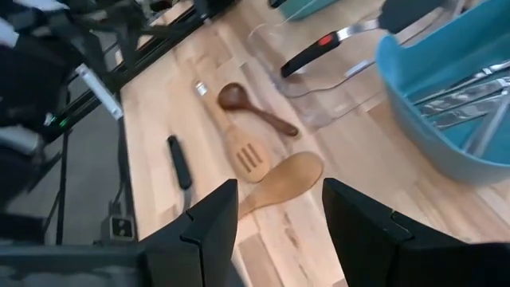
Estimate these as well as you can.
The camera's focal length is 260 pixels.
If the black-handled metal utensil at column 402, row 12 switched sides relative to the gripper, would it end up on the camera's left? Return JSON. Answer: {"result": "yes"}
An arrow in the image starts at the silver metal utensil at column 459, row 98 and ends at the brown handle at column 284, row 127. Ignoring vertical movement, which way does it point, right or left? Return JSON. Answer: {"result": "left"}
Is a rightward sweep from the image centre the one that risks meeting the silver metal utensil at column 459, row 98? Return JSON. Answer: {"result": "yes"}
Would moving the gripper leftward in the image take it from the black-handled metal utensil at column 402, row 12 toward the brown handle? Return JSON. Answer: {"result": "yes"}
